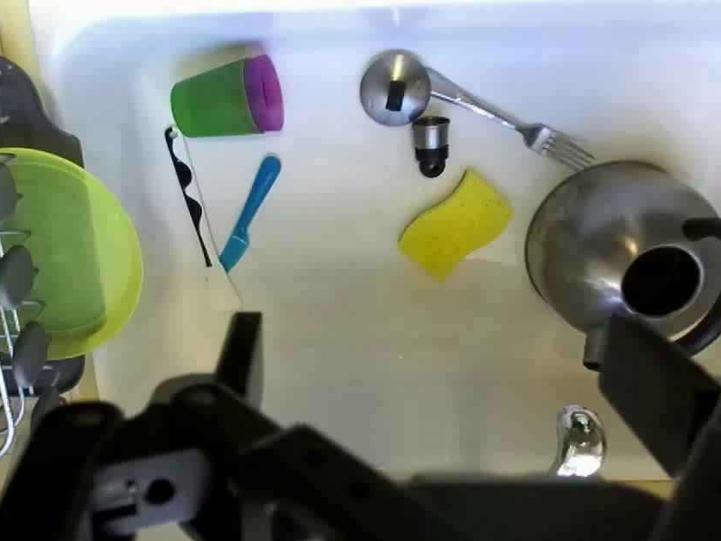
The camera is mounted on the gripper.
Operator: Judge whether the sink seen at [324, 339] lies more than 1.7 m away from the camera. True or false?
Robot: false
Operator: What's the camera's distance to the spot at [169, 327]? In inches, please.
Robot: approx. 30.0 in
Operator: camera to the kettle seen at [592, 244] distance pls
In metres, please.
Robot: approx. 0.659 m
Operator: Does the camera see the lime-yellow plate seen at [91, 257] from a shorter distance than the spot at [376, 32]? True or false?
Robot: true
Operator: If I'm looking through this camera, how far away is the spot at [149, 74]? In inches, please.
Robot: approx. 25.9 in
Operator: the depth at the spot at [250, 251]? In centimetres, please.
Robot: approx. 73.9 cm
